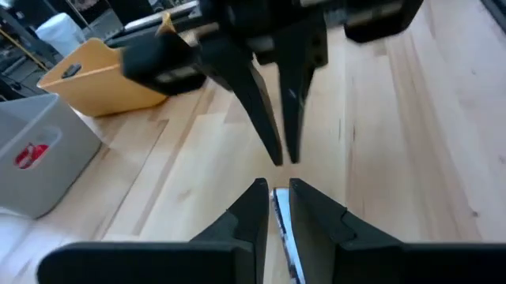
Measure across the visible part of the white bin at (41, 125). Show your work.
True size ≈ 14.6 cm
Edge pixels: (50, 94), (50, 210)
Size in the image = 210 − 94 = 116 px
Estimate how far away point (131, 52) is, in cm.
16.2
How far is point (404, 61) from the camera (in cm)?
25.9
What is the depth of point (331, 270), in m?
0.062
